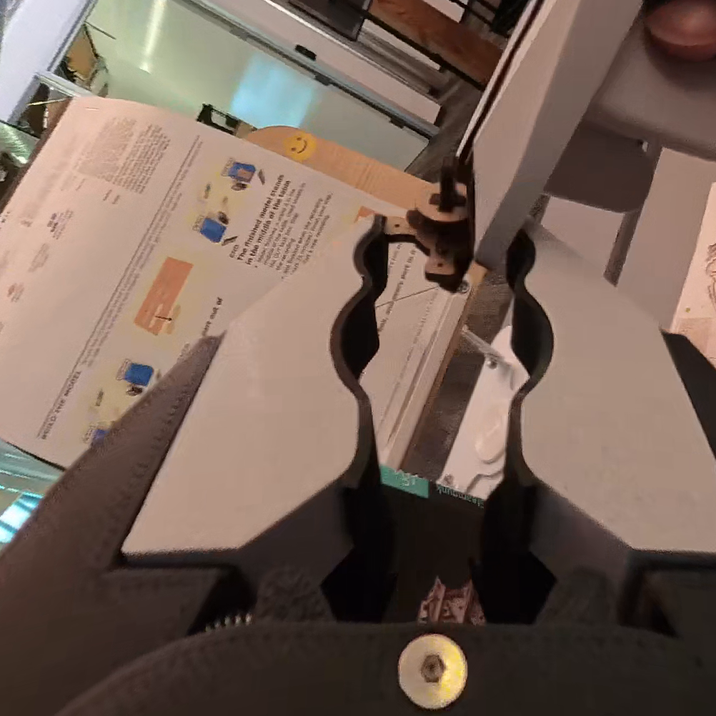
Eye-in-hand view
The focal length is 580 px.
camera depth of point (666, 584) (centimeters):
6
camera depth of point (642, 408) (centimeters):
8
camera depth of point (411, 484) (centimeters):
39
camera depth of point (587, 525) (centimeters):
7
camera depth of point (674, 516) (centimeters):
6
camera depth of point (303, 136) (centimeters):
48
